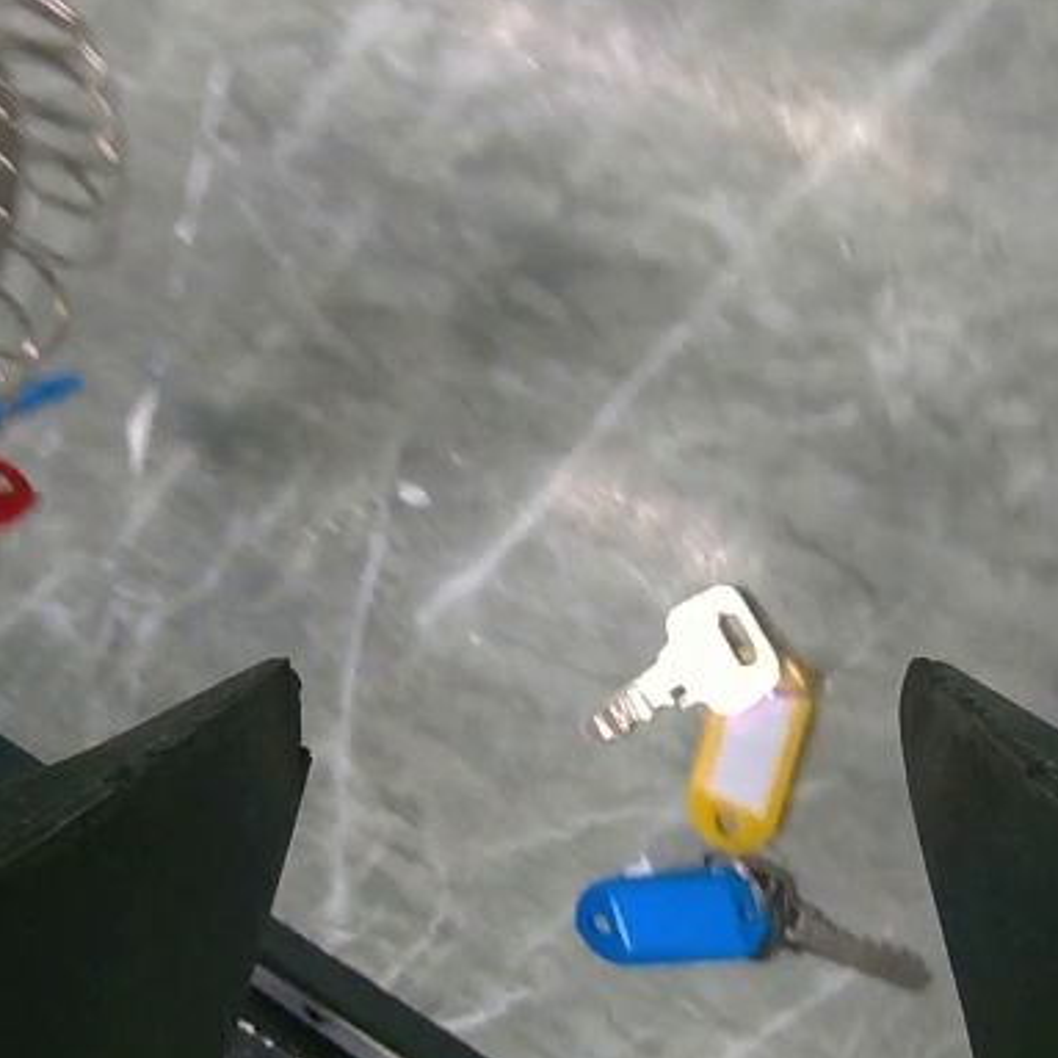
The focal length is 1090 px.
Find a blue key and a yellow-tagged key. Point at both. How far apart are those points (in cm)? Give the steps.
Blue key: at (705, 915), depth ≈ 24.9 cm
Yellow-tagged key: at (747, 752), depth ≈ 24.1 cm
Offset across the image ≈ 4.0 cm
Depth offset = 24.9 - 24.1 = 0.8 cm
Distance = sqrt(offset across the image^2 + depth offset^2) = sqrt(4.0^2 + 0.8^2) = 4.1 cm
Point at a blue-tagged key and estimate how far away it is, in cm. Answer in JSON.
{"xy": [48, 390], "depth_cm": 30.5}
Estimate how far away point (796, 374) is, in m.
0.226
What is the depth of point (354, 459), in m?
0.270
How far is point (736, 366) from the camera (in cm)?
23.0
